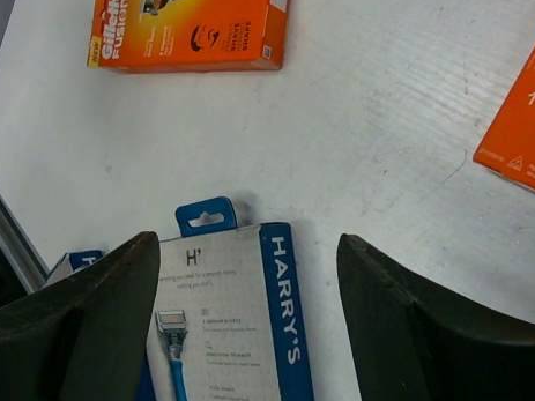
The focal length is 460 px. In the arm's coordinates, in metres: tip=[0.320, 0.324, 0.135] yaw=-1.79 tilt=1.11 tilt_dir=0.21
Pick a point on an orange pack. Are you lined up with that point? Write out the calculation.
Orange pack: at (193, 0)
Where the gripper would land if lowered straight down: (392, 228)
Error right in the image ≈ -0.129 m
Error up in the image ≈ 0.158 m
Image right, in the arm's axes = (cos(yaw), sin(yaw)) = (cos(-1.79), sin(-1.79)) = (-0.217, -0.976)
Image up, in the arm's axes = (-sin(yaw), cos(yaw)) = (0.976, -0.217)
Move = error right · image right + error up · image up = -0.129 · (-0.217, -0.976) + 0.158 · (0.976, -0.217) = (0.182, 0.092) m
New position = tip + move = (0.320, 0.324) + (0.182, 0.092) = (0.502, 0.416) m
Length of the move = √(0.182² + 0.092²) = 0.204 m
Lined up (within 0.02 m)? 0.204 ≥ 0.02, so no
